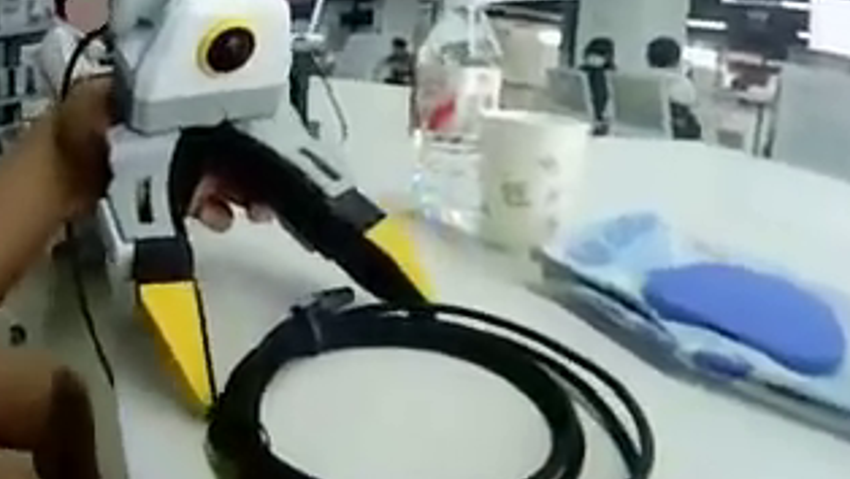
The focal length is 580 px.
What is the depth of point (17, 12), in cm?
339.6
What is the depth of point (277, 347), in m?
0.21
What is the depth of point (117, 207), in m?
0.20
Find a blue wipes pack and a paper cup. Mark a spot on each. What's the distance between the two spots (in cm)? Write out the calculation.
Blue wipes pack: pixel (737, 323), depth: about 24.5 cm
Paper cup: pixel (526, 174), depth: about 34.0 cm
Gap in the image plane: about 12.1 cm
Depth gap = 34.0 - 24.5 = 9.5 cm
Total distance = sqrt(gap in the image plane^2 + depth gap^2) = sqrt(12.1^2 + 9.5^2) = 15.4 cm
